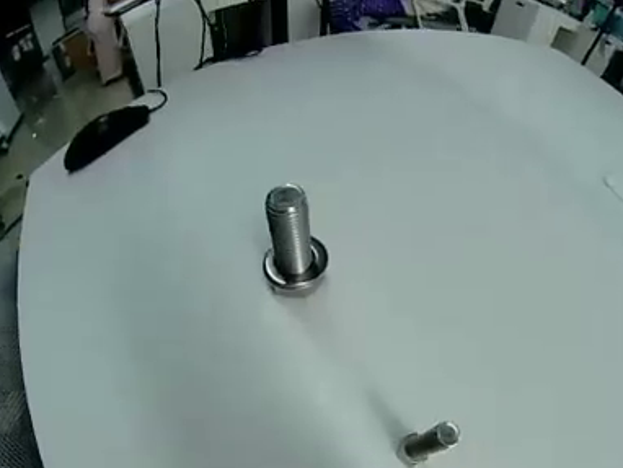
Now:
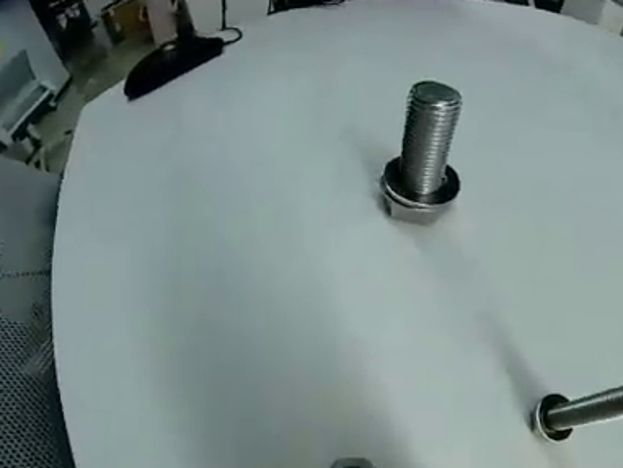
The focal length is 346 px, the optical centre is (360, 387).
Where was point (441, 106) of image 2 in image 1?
[291, 211]
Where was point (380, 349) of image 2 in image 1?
[270, 407]
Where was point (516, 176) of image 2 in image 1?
[391, 232]
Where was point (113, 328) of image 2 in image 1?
[74, 400]
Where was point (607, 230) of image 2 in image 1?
[482, 267]
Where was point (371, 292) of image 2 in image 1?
[261, 361]
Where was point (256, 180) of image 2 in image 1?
[173, 266]
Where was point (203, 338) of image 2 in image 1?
[142, 407]
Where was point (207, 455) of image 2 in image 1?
out of view
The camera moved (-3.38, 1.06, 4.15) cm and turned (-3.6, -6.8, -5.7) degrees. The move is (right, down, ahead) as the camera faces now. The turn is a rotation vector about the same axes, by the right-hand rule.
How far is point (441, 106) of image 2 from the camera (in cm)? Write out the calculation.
In image 1: (291, 211)
Lens distortion: too large to triangulate
Estimated depth: about 8.6 cm
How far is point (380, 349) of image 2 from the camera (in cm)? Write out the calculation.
In image 1: (270, 407)
Lens distortion: small
Corrected for the turn = (270, 407) rotated by (3.6, 6.8, 5.7) degrees = (312, 378)
Shift in x = 312 - 380 = -68 px
Pixels from centre = 312 - 360 = -48 px
Depth = (focal length * move right - pixels from centre * move ahead) / shift = (346 * (-3.38) - (-48) * 4.15) / (-68) = (-1169.48 - (-199.2)) / (-68) = -970.28 / (-68) = 14.3 cm
